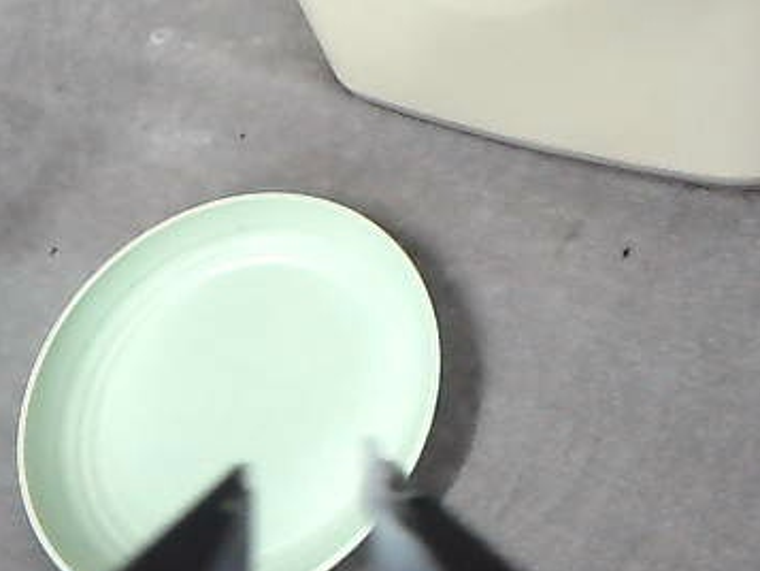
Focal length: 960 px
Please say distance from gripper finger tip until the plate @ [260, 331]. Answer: ~31.6 cm
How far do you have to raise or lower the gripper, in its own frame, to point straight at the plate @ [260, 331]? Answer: down by 10.3 cm
